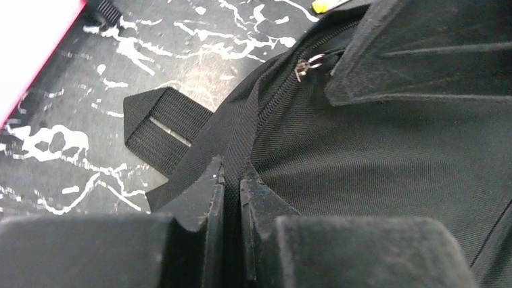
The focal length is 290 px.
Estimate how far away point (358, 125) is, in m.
0.164
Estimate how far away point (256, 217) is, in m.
0.073
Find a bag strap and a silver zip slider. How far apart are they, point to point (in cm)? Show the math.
Bag strap: at (161, 104), depth ≈ 21.8 cm
Silver zip slider: at (306, 64), depth ≈ 15.4 cm
Difference in the image plane ≈ 9.4 cm
Depth difference = 21.8 - 15.4 = 6.4 cm
Distance = √(difference in the image plane² + depth difference²) = √(9.4² + 6.4²) = 11.4 cm
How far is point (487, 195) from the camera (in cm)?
16.6
